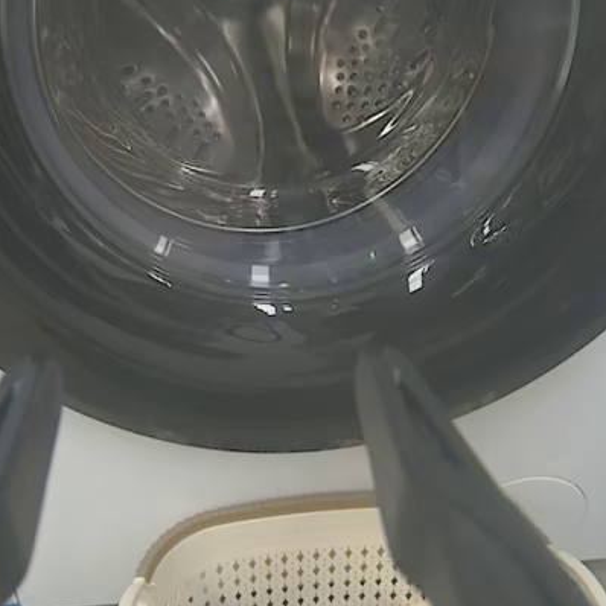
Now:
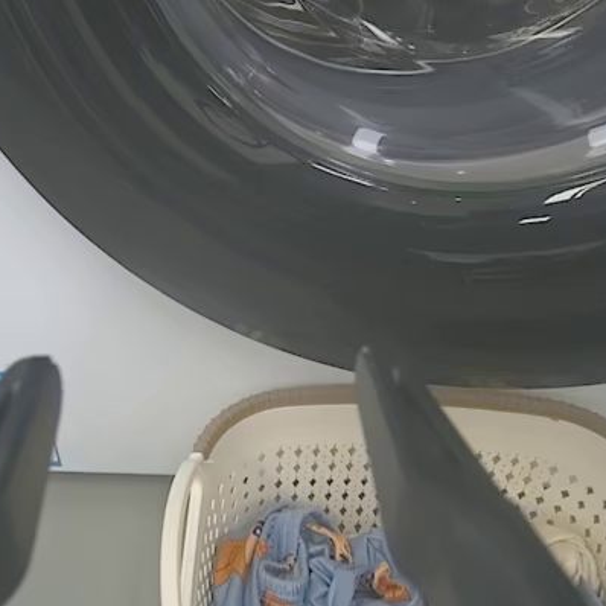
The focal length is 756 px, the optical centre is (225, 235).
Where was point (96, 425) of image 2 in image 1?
[51, 564]
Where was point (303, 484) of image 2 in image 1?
[245, 597]
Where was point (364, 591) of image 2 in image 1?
out of view
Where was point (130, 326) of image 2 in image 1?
[72, 467]
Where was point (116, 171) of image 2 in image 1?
[45, 336]
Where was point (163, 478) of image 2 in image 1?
out of view
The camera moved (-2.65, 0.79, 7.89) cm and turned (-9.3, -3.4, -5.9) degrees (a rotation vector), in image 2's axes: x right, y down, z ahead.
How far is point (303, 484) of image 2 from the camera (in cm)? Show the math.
Same point in image 1: (245, 597)
Lens distortion: small
Corrected for the turn = (245, 597) rotated by (9.3, 3.4, 5.9) degrees = (258, 459)
Shift in x = 258 - 303 = -45 px
Pixels from centre = 258 - 225 = 33 px
Depth = (focal length × move right - pixels from centre × move ahead) / shift = (756 × (-2.65) - 33 × 7.89) / (-45) = (-2003.4 - 260.37) / (-45) = -2263.77 / (-45) = 50.3 cm
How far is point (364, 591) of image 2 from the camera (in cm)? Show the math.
Same point in image 1: out of view, so can't triangulate
Estimated depth ≈ 44.1 cm
